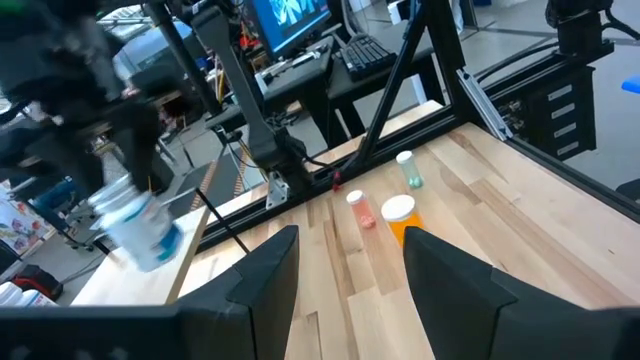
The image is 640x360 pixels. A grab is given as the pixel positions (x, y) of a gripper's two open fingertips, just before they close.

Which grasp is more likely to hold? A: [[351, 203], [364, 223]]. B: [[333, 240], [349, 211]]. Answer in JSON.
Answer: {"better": "A", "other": "finger_hits_object"}

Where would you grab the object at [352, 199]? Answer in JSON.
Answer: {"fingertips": [[344, 221], [380, 199]]}

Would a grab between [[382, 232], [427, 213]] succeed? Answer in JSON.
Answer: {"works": true}

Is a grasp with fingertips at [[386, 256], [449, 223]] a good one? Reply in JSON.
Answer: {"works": false, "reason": "misses"}

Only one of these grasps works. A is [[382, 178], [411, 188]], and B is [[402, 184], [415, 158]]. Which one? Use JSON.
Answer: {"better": "B", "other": "misses"}

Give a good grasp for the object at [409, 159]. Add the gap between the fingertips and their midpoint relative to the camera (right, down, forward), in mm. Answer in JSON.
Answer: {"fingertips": [[397, 176], [424, 165]], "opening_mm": 46, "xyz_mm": [144, -20, 534]}

